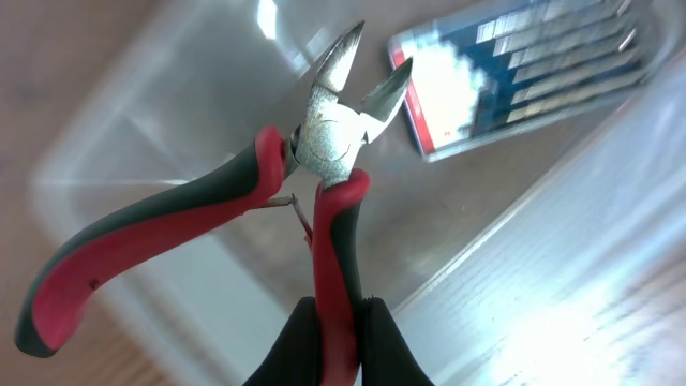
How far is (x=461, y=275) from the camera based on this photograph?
0.731 ft

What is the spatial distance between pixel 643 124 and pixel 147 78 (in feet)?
1.067

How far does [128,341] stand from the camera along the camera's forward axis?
0.866 feet

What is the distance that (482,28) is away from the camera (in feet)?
0.691

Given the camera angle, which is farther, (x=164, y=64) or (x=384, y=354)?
(x=164, y=64)

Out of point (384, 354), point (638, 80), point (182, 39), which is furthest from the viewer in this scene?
point (182, 39)

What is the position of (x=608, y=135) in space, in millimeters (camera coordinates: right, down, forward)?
(157, -34, 206)

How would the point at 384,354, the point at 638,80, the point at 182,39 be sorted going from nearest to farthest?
the point at 384,354, the point at 638,80, the point at 182,39

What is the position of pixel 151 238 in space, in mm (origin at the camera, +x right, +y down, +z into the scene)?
(-48, 11, 86)

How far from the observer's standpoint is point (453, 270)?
0.223 meters

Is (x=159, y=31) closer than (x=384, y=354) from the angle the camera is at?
No

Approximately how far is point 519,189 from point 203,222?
193 millimetres

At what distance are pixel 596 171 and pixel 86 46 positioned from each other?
360mm

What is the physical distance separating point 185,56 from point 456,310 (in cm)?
25.3

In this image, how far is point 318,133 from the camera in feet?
0.279

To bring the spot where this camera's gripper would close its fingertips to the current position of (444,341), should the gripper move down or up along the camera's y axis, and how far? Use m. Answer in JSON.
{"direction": "down", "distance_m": 0.063}

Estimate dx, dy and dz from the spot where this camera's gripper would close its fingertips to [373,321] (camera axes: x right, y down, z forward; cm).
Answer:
(0.7, -0.5, -1.8)

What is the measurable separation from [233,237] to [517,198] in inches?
7.50

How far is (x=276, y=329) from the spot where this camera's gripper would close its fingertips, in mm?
169

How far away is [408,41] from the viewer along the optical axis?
217 millimetres

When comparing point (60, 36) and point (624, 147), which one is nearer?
point (624, 147)

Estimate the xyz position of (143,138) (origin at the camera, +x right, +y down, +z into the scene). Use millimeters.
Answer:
(-148, -40, 253)

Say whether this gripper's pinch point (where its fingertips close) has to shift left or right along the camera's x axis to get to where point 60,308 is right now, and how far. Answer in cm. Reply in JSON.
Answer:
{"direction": "left", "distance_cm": 7.5}

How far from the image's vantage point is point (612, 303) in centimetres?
21.0

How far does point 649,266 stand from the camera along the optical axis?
0.206 m

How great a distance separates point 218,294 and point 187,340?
4.5cm

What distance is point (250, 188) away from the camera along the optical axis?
8.4 cm
